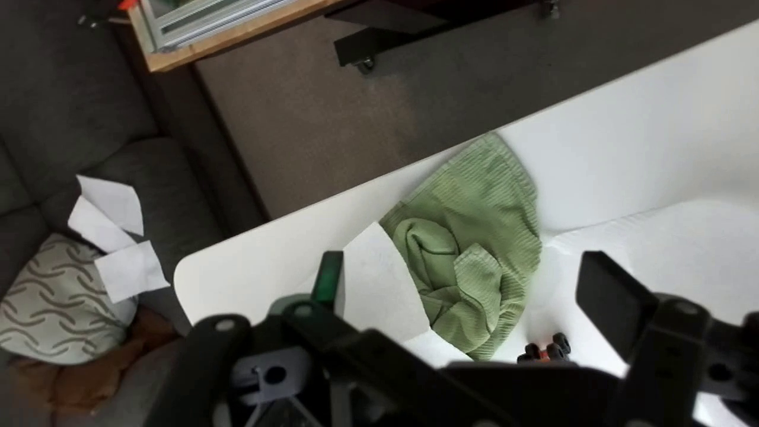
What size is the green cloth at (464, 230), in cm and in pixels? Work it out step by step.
Actual span ≈ 20.5 cm
Edges: (425, 181), (524, 304)
Apparent span = √((524 − 425)² + (304 − 181)²) = 158 px
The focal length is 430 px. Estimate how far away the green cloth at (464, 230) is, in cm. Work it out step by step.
Depth = focal length × actual span / apparent span = 430 × 20.5 / 158 = 55.8 cm
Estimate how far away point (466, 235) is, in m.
0.57
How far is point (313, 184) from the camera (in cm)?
164.5
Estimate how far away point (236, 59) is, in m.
1.60
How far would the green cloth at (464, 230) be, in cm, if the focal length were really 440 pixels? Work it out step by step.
Depth = focal length × actual span / apparent span = 440 × 20.5 / 158 = 57.1 cm
